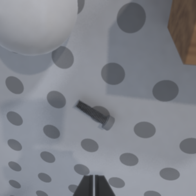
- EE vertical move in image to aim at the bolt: up
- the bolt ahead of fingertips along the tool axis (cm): 8.0
